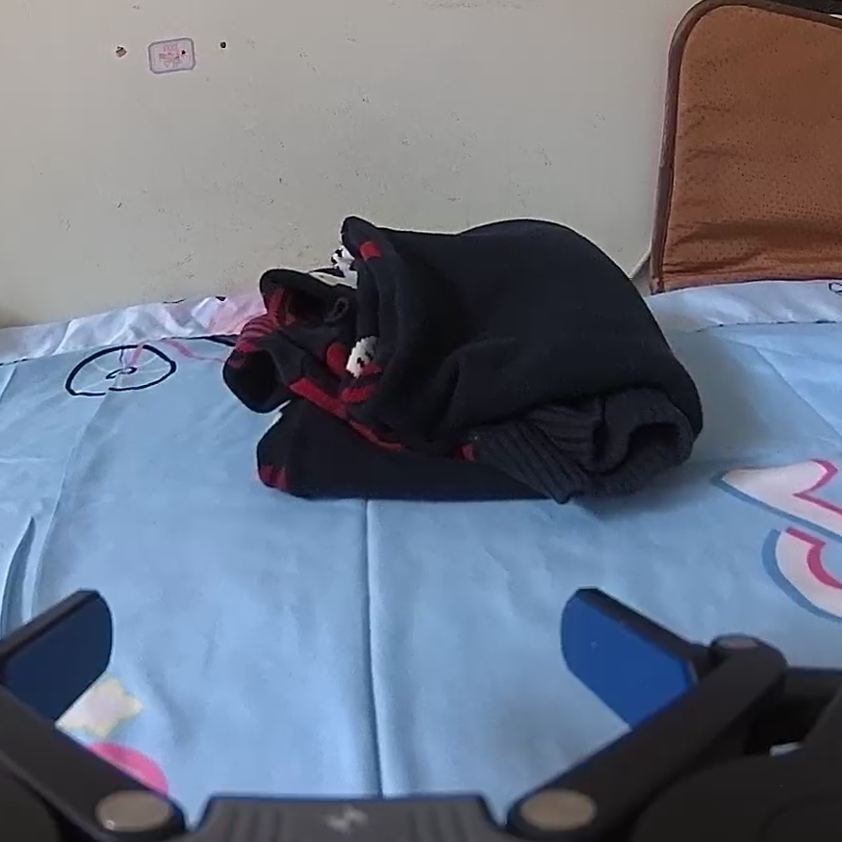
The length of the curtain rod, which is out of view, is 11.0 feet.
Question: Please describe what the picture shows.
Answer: The picture shows a dark garment with red and white details bundled on a light blue printed sheet, in front of an off-white wall, with the jaws of a gripper in the foreground.

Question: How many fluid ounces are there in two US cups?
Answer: There are 16 US fluid ounces in two US cups.

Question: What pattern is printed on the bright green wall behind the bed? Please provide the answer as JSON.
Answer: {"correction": "The wall is not bright green; it is off-white and plain, apart from a small sticker and some marks."}

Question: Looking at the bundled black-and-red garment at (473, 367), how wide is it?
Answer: 20cm

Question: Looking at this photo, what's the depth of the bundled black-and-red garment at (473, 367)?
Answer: 29cm

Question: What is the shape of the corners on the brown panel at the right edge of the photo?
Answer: The visible upper corner of the brown panel is rounded.

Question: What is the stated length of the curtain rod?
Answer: The stated length of the curtain rod is 11.0 feet.

